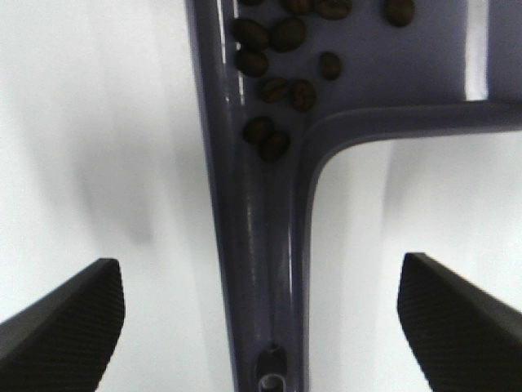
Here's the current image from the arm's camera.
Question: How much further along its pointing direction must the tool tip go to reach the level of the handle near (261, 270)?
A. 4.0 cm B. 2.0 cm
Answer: A.

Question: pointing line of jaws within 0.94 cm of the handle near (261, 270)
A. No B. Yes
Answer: A.

